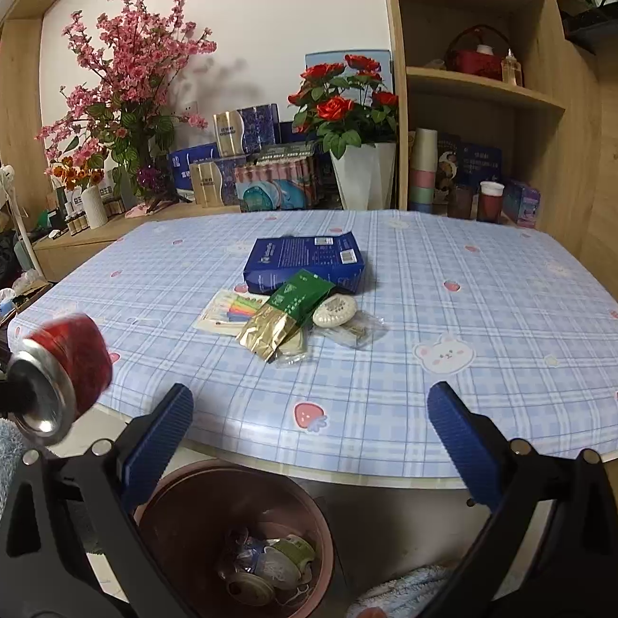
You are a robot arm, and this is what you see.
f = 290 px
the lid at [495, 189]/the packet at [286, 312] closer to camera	The packet
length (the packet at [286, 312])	11.3 cm
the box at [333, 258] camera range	38.0 cm
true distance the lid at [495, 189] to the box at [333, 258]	52.7 cm
